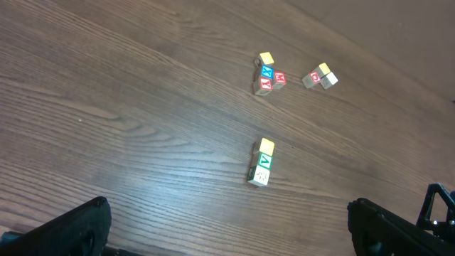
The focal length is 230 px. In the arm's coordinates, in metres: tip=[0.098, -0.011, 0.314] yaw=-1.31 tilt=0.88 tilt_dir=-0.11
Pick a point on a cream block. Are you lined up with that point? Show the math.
Cream block: at (259, 176)
Going straight down, the gripper lands at: (147, 210)
Gap right in the image ≈ 0.194 m
Gap up in the image ≈ 0.064 m
Image right, in the arm's axes = (cos(yaw), sin(yaw)) = (cos(-1.31), sin(-1.31)) = (0.258, -0.966)
Image up, in the arm's axes = (-sin(yaw), cos(yaw)) = (0.966, 0.258)
Move = gap right × image right + gap up × image up = 0.194 × (0.258, -0.966) + 0.064 × (0.966, 0.258) = (0.112, -0.171) m
New position = tip + move = (0.098, -0.011) + (0.112, -0.171) = (0.210, -0.182) m
Length of the move = √(0.112² + (-0.171)²) = 0.204 m
Lined up (within 0.02 m)? 0.204 ≥ 0.02, so no
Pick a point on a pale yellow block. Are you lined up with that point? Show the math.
Pale yellow block: at (266, 146)
Going straight down, the gripper lands at: (147, 210)
Gap right in the image ≈ 0.213 m
Gap up in the image ≈ 0.124 m
Image right, in the arm's axes = (cos(yaw), sin(yaw)) = (cos(-1.31), sin(-1.31)) = (0.258, -0.966)
Image up, in the arm's axes = (-sin(yaw), cos(yaw)) = (0.966, 0.258)
Move = gap right × image right + gap up × image up = 0.213 × (0.258, -0.966) + 0.124 × (0.966, 0.258) = (0.175, -0.174) m
New position = tip + move = (0.098, -0.011) + (0.175, -0.174) = (0.273, -0.185) m
Length of the move = √(0.175² + (-0.174)²) = 0.247 m
Lined up (within 0.02 m)? 0.247 ≥ 0.02, so no
